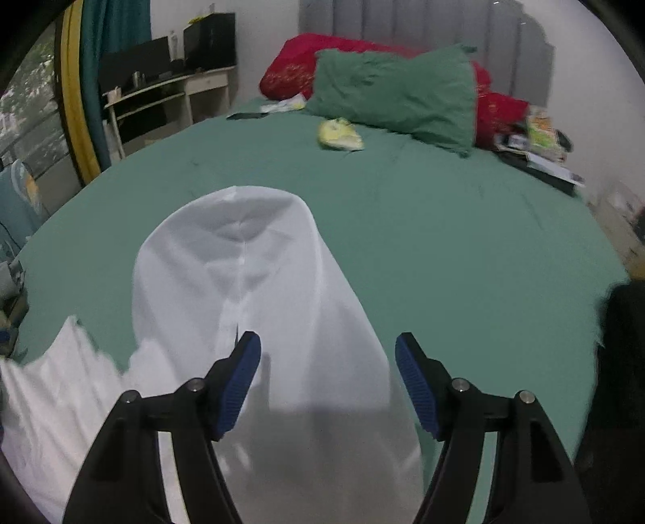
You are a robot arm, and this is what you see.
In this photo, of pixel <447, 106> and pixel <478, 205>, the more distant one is pixel <447, 106>.
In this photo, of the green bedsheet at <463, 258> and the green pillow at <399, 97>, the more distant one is the green pillow.
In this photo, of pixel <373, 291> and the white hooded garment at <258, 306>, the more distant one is pixel <373, 291>.
